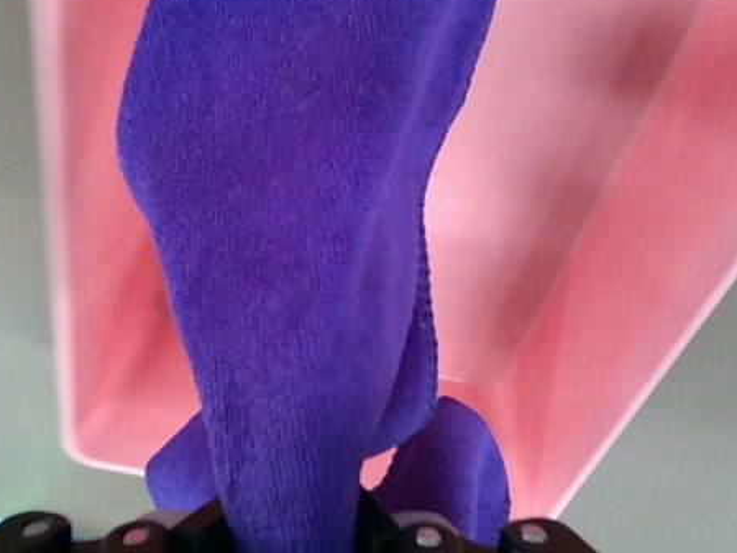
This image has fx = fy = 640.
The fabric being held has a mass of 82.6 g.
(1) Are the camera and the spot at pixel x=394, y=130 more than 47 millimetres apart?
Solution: Yes
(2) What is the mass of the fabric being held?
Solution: 82.6 g
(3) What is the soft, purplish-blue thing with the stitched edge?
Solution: A piece of cloth
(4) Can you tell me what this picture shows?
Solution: A purplish-blue cloth is held by a dark gripper above an open pink bin on a pale grey surface.
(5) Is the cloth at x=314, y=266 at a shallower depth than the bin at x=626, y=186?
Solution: Yes
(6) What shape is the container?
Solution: It looks like a rectangular open box with rounded corners.
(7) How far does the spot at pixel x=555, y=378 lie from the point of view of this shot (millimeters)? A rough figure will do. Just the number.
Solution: 331
